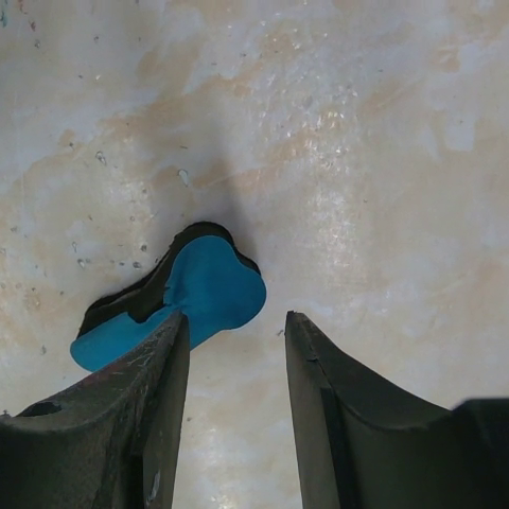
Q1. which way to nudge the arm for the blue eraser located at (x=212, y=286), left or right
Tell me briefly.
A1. The blue eraser located at (x=212, y=286)? left.

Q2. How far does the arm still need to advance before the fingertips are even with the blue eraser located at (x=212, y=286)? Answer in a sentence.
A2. I'd say 2.0 centimeters.

